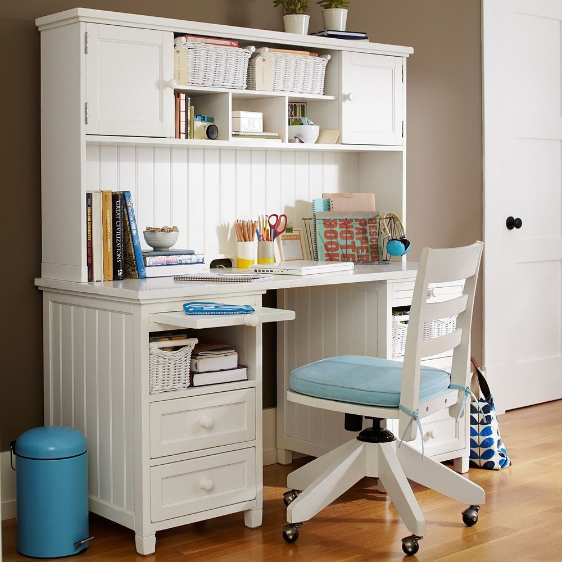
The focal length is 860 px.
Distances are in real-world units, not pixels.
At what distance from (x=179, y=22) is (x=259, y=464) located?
1428 millimetres

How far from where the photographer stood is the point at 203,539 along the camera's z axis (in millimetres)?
2572

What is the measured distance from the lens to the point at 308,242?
3412 millimetres

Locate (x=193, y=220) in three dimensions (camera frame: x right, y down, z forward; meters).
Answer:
(-0.32, -0.22, 3.14)

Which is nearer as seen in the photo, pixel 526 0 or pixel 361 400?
pixel 361 400

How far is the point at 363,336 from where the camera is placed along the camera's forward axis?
3.04m

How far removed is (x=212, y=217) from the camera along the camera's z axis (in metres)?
3.19

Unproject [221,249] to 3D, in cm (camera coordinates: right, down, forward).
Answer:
(-22, -12, 321)

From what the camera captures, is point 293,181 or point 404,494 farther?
point 293,181

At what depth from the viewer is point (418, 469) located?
2.70 meters

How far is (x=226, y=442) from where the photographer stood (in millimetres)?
2586

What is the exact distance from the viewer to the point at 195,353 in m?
2.57

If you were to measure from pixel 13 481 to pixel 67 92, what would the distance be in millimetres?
1252

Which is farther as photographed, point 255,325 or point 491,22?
point 491,22

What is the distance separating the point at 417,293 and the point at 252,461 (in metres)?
0.75

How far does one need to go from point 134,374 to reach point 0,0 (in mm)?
1251

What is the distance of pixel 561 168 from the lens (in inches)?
171

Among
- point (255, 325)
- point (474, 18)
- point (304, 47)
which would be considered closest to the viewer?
point (255, 325)

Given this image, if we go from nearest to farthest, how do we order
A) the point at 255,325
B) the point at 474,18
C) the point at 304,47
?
the point at 255,325 < the point at 304,47 < the point at 474,18

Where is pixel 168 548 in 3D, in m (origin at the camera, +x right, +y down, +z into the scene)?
(-0.33, 0.78, 2.50)

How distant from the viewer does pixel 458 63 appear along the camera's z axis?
392 centimetres

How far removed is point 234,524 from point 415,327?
34.6 inches

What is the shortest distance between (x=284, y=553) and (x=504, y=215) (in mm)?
2266
